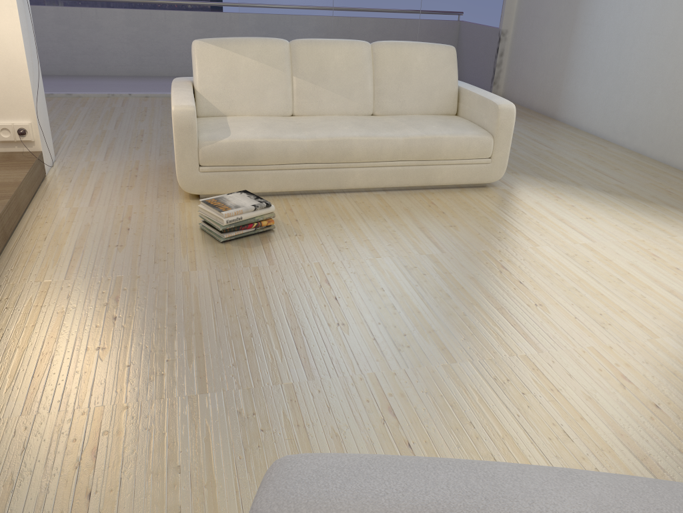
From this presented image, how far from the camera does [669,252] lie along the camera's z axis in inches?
125

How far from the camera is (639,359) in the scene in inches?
89.0

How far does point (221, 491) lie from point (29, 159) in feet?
9.19

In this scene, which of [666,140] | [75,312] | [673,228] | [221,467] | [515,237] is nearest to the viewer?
[221,467]

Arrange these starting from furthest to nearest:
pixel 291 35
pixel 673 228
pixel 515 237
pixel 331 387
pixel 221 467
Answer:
pixel 291 35
pixel 673 228
pixel 515 237
pixel 331 387
pixel 221 467

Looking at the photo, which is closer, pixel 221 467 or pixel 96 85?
pixel 221 467

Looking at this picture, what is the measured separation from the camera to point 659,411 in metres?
1.98

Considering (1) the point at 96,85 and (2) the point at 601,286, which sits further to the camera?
(1) the point at 96,85

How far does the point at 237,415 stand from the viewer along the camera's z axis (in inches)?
73.4

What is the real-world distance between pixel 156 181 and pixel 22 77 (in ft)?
3.16

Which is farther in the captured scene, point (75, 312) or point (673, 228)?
point (673, 228)

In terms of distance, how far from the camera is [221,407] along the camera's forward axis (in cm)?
189

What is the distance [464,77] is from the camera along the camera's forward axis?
7.01m

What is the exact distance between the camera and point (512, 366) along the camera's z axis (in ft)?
7.13

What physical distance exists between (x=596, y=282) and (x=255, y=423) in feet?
5.99

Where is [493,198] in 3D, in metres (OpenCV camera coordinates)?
(0.99, -0.38, 3.85)

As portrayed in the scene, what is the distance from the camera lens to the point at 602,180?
4.32 m

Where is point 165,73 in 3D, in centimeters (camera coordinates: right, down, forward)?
(-214, -222, 717)

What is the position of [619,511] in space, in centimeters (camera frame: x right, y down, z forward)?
(25, 22, 52)

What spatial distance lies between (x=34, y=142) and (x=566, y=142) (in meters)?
4.27

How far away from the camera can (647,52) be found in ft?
16.2

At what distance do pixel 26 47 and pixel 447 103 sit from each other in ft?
9.02

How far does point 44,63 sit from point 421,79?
486 centimetres
